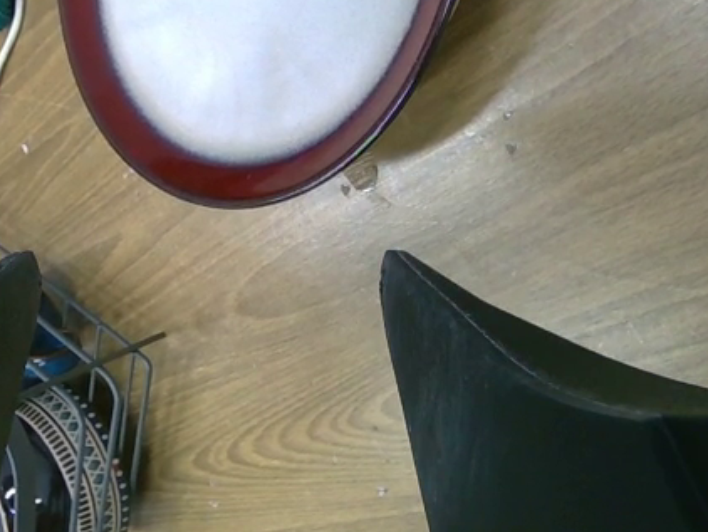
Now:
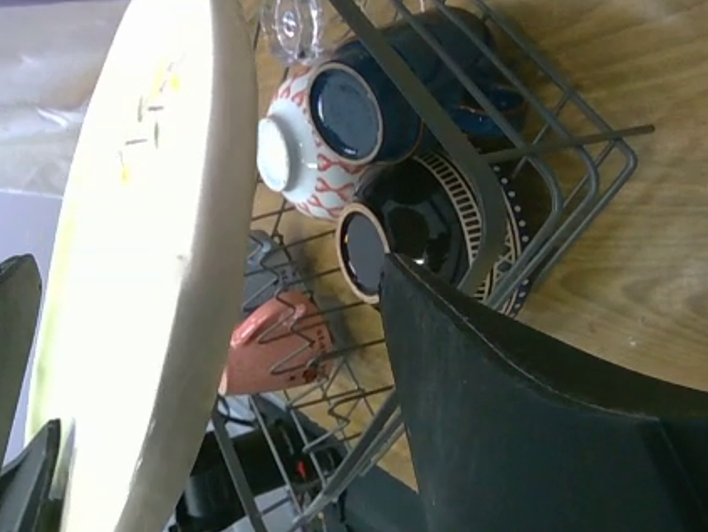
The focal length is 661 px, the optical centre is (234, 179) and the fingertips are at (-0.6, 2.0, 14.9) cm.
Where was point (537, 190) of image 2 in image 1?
[105, 393]
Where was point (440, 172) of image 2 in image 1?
[29, 414]
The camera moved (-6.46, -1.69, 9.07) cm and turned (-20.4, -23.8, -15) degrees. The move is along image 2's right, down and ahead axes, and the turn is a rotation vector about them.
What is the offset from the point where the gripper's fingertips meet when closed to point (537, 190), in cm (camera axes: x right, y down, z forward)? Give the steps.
Same point in image 1: (105, 393)
Lens distortion: small
Corrected for the turn = (105, 393) rotated by (20.4, 23.8, 15) degrees = (364, 147)
Parallax in x = 364 - 537 = -173 px
Pixels from centre = 364 - 234 = 130 px
Depth = (focal length * move right - pixels from centre * move ahead) / parallax = (661 * (-6.46) - 130 * 9.07) / (-173) = (-4270.06 - 1179.1) / (-173) = -5449.16 / (-173) = 31.5 cm
Right of the camera ≈ 14.6 cm
Down from the camera ≈ 0.5 cm
Offset = (right, down, depth) - fingertips = (14.6, 0.5, 31.5) - (-0.6, 2.0, 14.9) = (15.2, -1.5, 16.6) cm
Between the fingers? no
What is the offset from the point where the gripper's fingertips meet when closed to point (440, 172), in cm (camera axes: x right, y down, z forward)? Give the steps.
Same point in image 1: (29, 414)
Lens distortion: small
Corrected for the turn = (29, 414) rotated by (20.4, 23.8, 15) degrees = (294, 144)
Parallax in x = 294 - 440 = -146 px
Pixels from centre = 294 - 234 = 60 px
Depth = (focal length * move right - pixels from centre * move ahead) / parallax = (661 * (-6.46) - 60 * 9.07) / (-146) = (-4270.06 - 544.2) / (-146) = -4814.26 / (-146) = 33.0 cm
Right of the camera = (x - centre x) * depth / focal length = (440 - 234) * 33.0 / 661 = 10.3 cm
Down from the camera = (y - centre y) * depth / focal length = (172 - 179) * 33.0 / 661 = -0.3 cm
Offset = (right, down, depth) - fingertips = (10.3, -0.3, 33.0) - (-0.6, 2.0, 14.9) = (10.9, -2.3, 18.1) cm
Between the fingers? no
